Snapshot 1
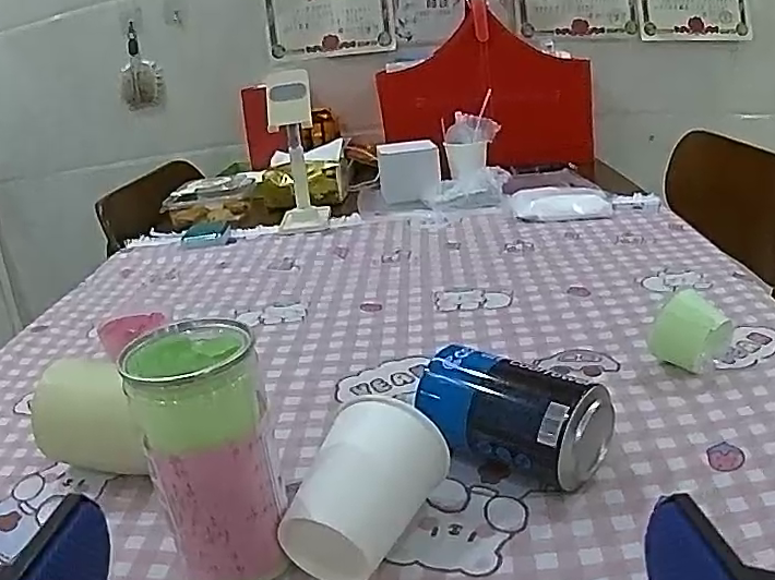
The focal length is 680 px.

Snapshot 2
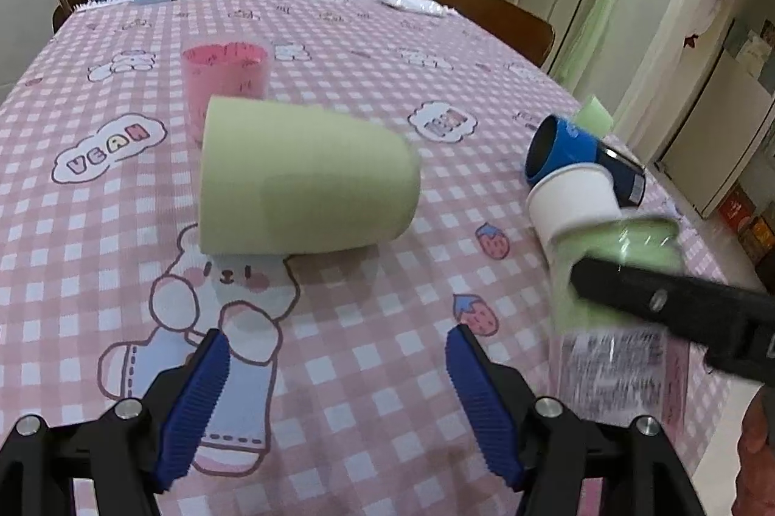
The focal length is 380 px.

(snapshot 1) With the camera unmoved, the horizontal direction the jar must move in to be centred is right.
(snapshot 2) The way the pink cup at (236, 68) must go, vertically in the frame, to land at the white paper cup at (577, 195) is down.
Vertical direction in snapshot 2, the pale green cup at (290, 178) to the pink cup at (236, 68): up.
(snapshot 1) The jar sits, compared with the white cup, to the left in the photo.
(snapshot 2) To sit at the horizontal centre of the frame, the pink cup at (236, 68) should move right.
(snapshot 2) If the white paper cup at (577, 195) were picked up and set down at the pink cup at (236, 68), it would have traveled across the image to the left.
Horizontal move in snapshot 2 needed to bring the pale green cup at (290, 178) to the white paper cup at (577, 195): right.
